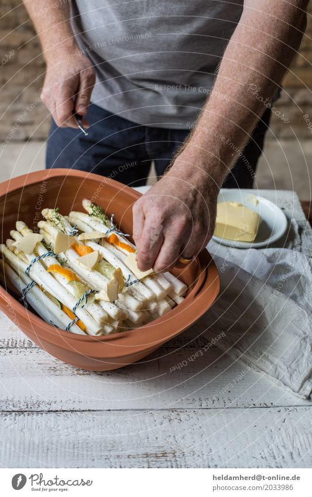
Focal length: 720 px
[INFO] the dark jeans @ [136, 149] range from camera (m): 1.3
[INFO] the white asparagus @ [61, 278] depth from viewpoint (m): 1.0
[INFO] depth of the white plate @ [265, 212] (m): 1.2
